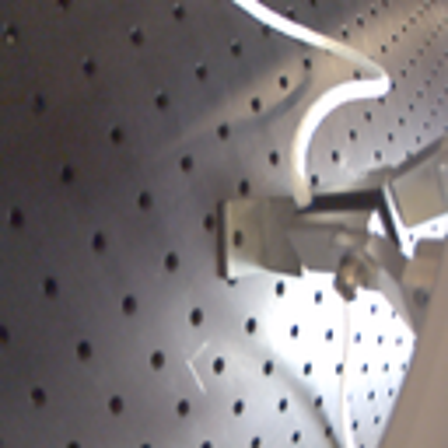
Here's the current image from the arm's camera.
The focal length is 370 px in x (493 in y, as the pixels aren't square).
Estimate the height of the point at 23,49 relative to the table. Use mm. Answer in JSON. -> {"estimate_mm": 0}
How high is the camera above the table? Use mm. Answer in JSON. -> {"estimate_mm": 149}
